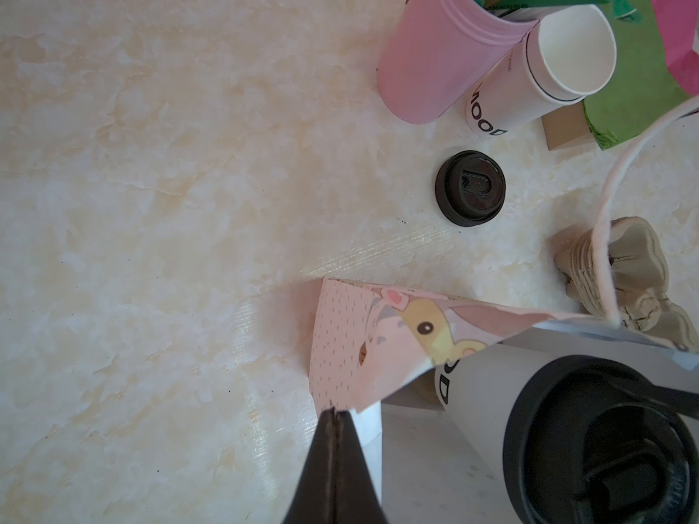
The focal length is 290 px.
In the real world, how wide is the black lid at (470, 186), in cm?
Answer: around 8.7 cm
Camera-to-white cup at (558, 66) range, in cm?
Answer: around 27.3 cm
The black lid at (470, 186) — depth, in cm?
Answer: around 36.1 cm
